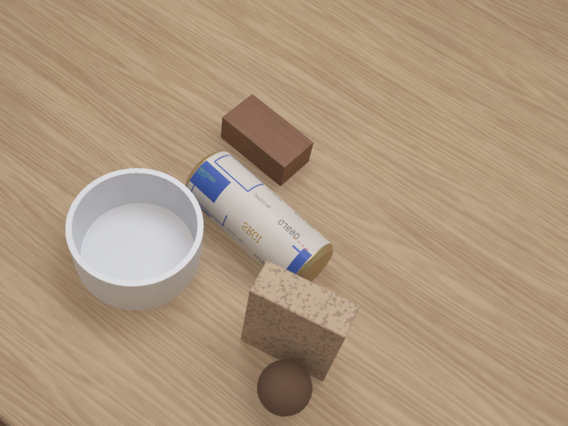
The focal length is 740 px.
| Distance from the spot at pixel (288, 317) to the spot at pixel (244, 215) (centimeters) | 11.6 centimeters |
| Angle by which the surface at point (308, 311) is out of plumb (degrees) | 90 degrees |
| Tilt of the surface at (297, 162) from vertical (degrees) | 1 degree |
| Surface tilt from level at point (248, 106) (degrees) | 0 degrees |
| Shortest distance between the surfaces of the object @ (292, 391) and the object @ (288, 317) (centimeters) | 0.4 centimeters |
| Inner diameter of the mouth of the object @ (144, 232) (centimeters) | 9.9 centimeters |
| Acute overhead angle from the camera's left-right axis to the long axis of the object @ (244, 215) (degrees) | 44 degrees |
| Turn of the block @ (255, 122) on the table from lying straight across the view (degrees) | 42 degrees |
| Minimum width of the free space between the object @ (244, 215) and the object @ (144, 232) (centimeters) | 0.7 centimeters |
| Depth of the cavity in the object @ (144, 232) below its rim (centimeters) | 4.6 centimeters |
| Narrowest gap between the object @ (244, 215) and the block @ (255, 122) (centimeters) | 2.6 centimeters |
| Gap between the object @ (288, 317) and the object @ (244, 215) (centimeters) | 2.2 centimeters |
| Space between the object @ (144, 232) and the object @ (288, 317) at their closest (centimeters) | 5.9 centimeters |
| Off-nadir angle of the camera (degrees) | 31 degrees |
